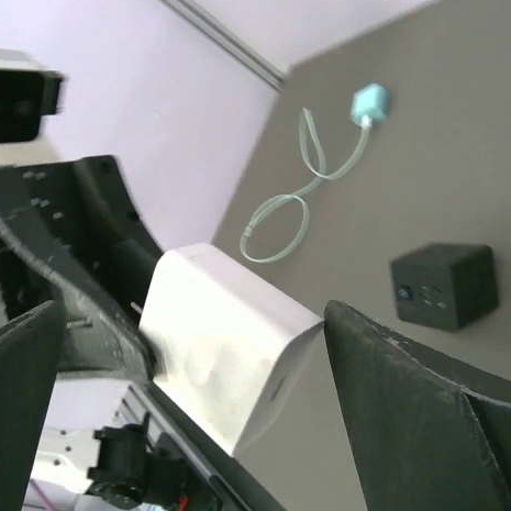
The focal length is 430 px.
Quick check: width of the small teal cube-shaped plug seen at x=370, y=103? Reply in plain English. The physical width of the small teal cube-shaped plug seen at x=370, y=103 comes out to 48 millimetres.
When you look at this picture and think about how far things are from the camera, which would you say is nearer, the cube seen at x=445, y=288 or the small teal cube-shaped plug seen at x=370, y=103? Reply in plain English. Looking at the cube seen at x=445, y=288 and the small teal cube-shaped plug seen at x=370, y=103, what sits nearer the lens is the cube.
